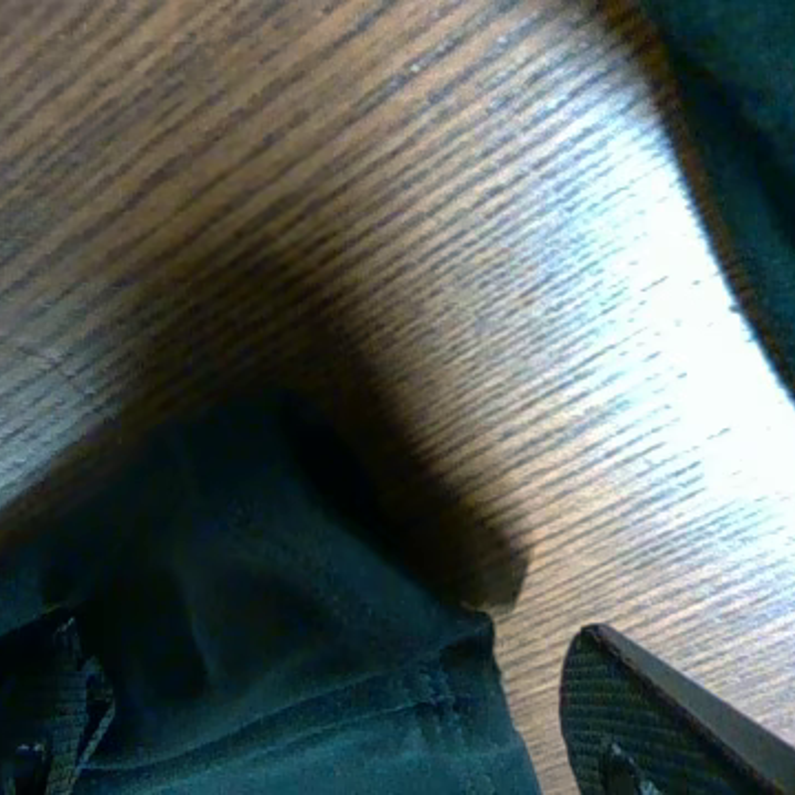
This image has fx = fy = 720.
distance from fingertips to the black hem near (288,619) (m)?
0.007m.

